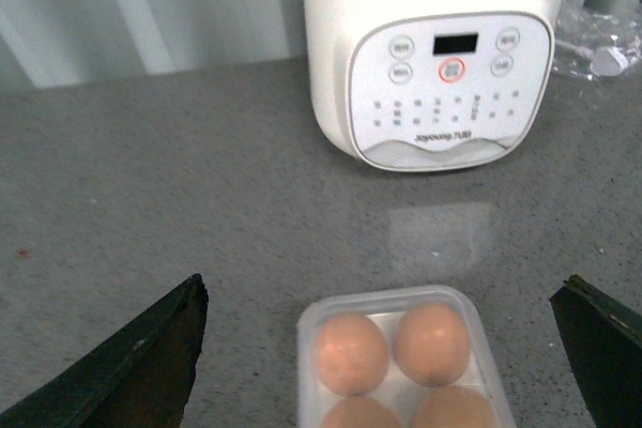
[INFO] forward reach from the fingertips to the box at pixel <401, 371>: 7.0 centimeters
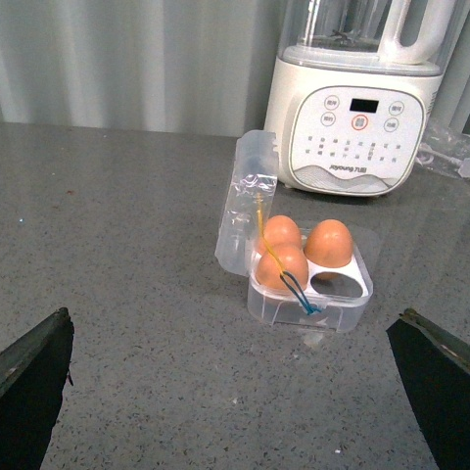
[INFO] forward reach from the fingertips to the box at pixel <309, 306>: 16.2 centimeters
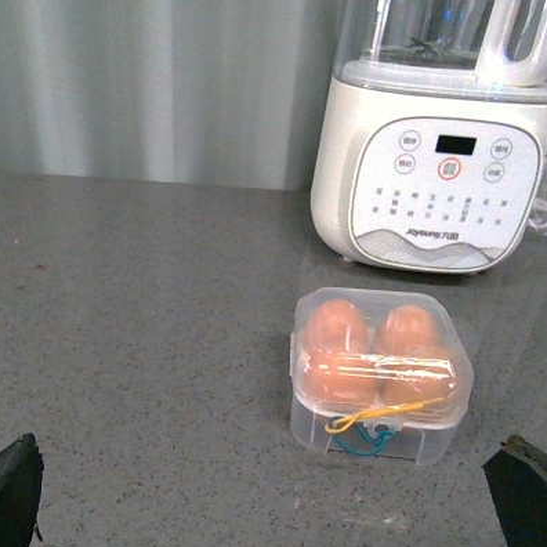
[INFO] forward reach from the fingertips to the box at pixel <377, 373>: 17.8 centimeters
